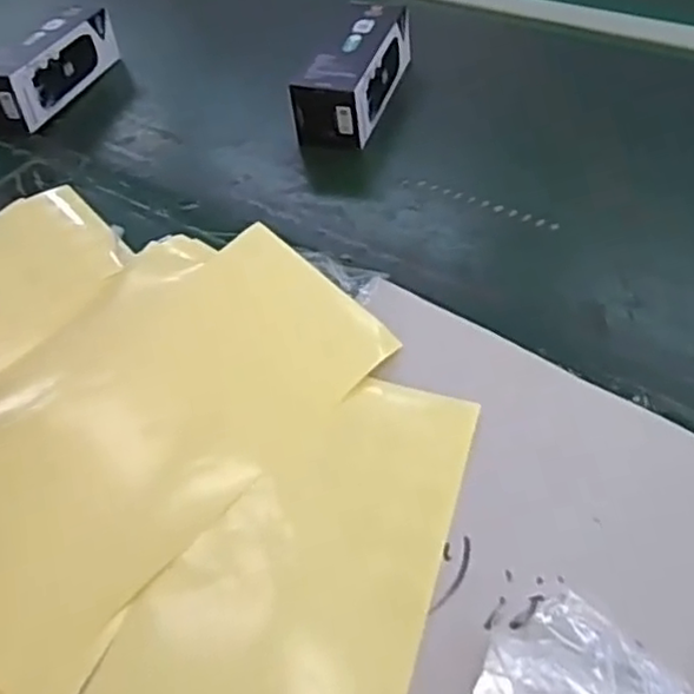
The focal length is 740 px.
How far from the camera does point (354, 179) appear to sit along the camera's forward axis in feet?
2.500

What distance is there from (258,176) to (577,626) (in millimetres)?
513

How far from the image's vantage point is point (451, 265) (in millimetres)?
653

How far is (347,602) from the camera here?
48.6 centimetres

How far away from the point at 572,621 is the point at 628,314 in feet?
0.907

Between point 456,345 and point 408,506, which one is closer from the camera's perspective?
point 408,506

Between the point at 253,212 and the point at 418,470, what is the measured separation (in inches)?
12.52

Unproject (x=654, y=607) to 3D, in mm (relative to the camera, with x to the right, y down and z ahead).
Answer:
(171, 136, 445)

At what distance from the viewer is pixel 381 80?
0.773 metres

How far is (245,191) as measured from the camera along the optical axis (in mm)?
735

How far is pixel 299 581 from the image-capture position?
492 mm

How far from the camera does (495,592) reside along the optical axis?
1.512 feet

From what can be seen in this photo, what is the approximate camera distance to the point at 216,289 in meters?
0.627

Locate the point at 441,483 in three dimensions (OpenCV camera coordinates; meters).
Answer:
(0.062, 0.081, 0.506)

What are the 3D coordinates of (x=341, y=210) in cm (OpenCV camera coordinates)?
(-0.5, -13.5, 70.2)

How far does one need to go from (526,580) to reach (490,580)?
0.066ft

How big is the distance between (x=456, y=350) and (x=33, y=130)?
1.903 feet

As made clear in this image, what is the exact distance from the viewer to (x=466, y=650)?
0.440 m

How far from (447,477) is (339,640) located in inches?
4.37
